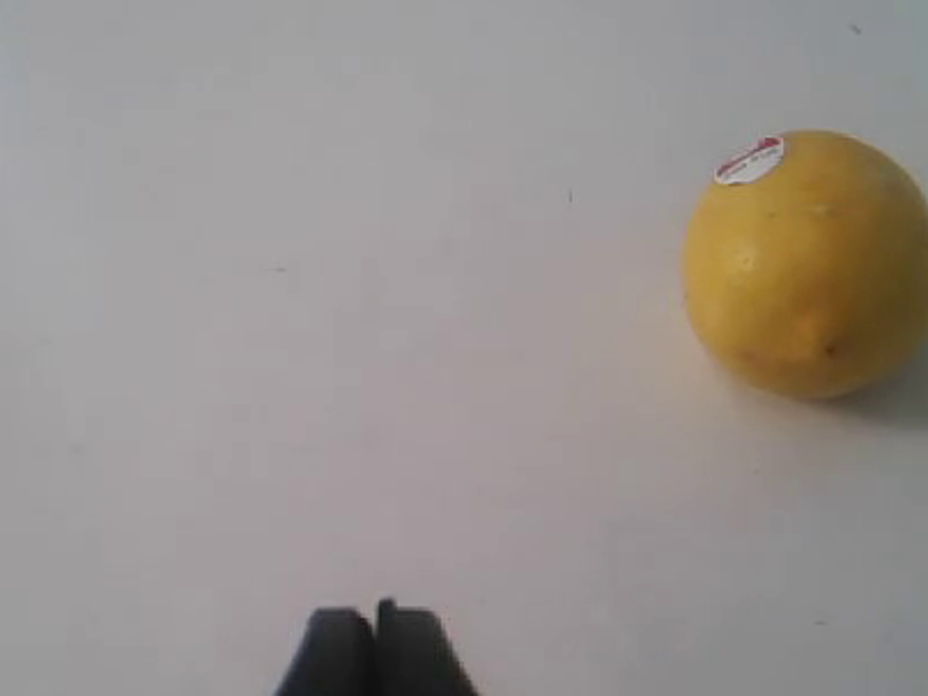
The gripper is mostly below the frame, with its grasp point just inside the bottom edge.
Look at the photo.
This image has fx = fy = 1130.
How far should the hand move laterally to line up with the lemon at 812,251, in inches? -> right: 4 in
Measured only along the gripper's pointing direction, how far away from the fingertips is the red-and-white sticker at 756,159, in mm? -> around 155 mm
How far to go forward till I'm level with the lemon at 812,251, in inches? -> around 5 in
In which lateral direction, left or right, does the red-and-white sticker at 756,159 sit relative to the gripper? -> right
